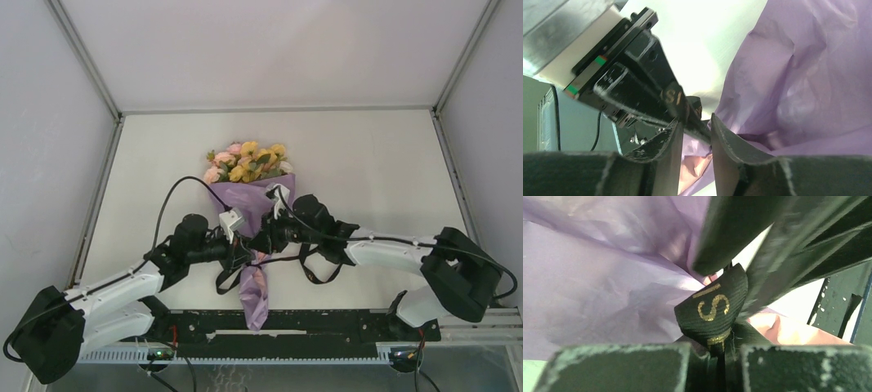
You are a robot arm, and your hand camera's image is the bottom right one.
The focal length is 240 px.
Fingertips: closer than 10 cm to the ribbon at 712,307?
Yes
